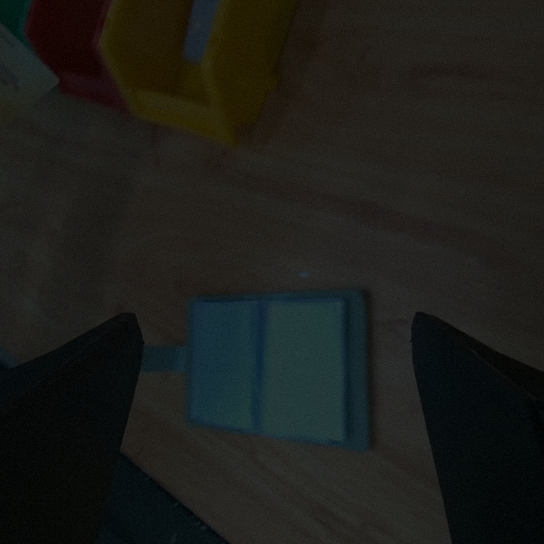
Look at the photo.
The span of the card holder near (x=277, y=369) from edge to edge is 4in.
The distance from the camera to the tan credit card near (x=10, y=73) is 14in.
